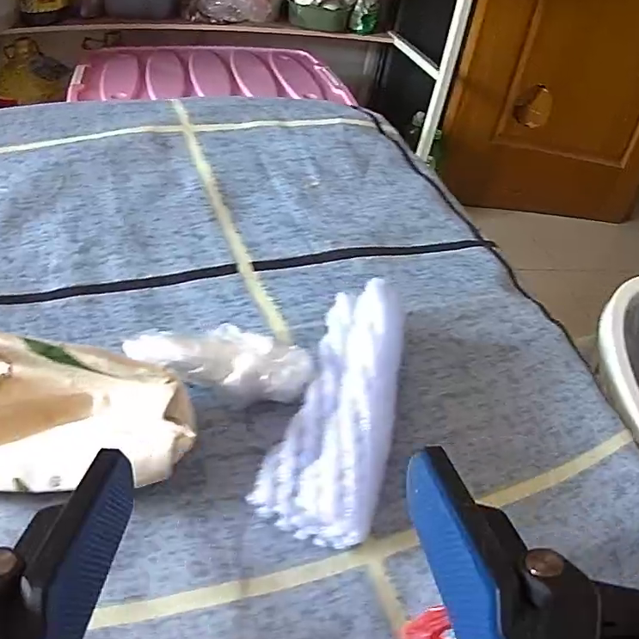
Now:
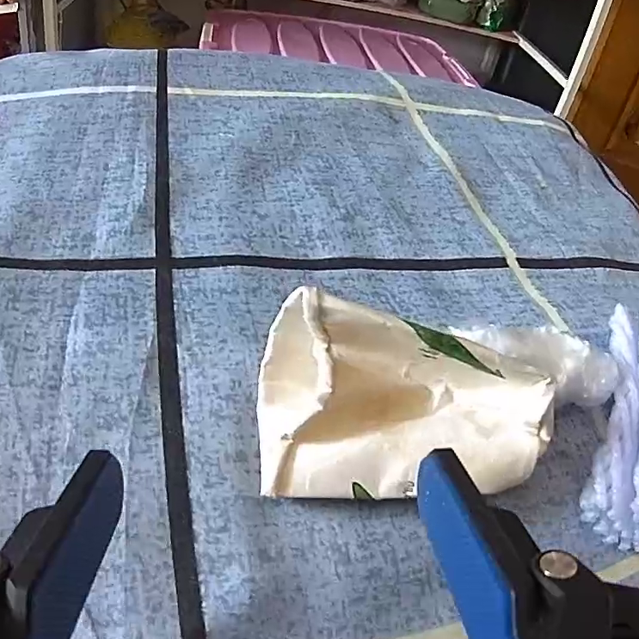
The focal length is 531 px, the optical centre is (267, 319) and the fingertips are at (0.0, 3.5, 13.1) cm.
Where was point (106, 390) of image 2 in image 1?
out of view
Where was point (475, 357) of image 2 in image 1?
[86, 364]
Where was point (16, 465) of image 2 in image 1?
out of view
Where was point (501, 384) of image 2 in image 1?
[124, 387]
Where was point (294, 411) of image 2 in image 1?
out of view
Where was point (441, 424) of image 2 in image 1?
[100, 426]
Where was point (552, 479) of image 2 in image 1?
[237, 475]
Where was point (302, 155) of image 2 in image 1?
[62, 197]
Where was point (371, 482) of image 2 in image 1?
[29, 478]
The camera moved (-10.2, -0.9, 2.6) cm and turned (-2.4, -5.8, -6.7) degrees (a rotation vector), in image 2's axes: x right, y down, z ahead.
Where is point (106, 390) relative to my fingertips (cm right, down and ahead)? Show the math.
Same point in image 1: out of view, so can't triangulate
Depth by eye ≈ 16.9 cm
Right of the camera ≈ -5.3 cm
Down from the camera ≈ 2.3 cm
Offset = (right, down, depth) - fingertips = (-5.3, 2.3, 16.9) - (0.0, 3.5, 13.1) = (-5.3, -1.2, 3.8) cm
Is that point where the fingertips would close? no
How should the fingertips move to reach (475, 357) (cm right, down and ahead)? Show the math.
Same point in image 1: (86, 364)
Lens distortion: small
With the camera's turn undone = (86, 364) rotated by (2.4, 5.8, 6.7) degrees = (142, 323)
Parallax in x = 142 - 475 = -333 px
Pixels from centre = 142 - 267 = -125 px
Depth = (focal length × move right - pixels from centre × move ahead) / parallax = (531 × (-10.2) - (-125) × 2.6) / (-333) = (-5416.2 - (-325)) / (-333) = -5091.2 / (-333) = 15.3 cm
Right of the camera ≈ 6.4 cm
Down from the camera ≈ 1.2 cm
Offset = (right, down, depth) - fingertips = (6.4, 1.2, 15.3) - (0.0, 3.5, 13.1) = (6.4, -2.3, 2.2) cm
Is that point where the fingertips would close? no
